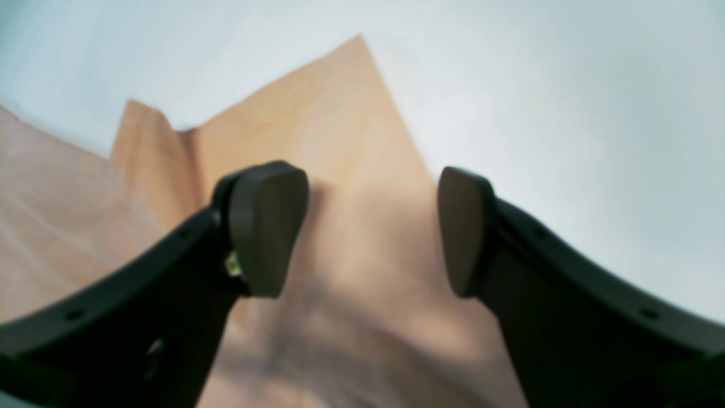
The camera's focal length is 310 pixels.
**Question:** What's the range from the camera to the point at (722, 298)?
**Answer:** Its depth is about 13.0 cm.

**Question:** 20 cm: is the point at (570, 165) farther than that from the camera? Answer yes or no.
**Answer:** No.

**Question:** For my depth test, please say which of the point at (718, 304) and the point at (244, 216) is the farther object.
**Answer:** Farther: the point at (718, 304)

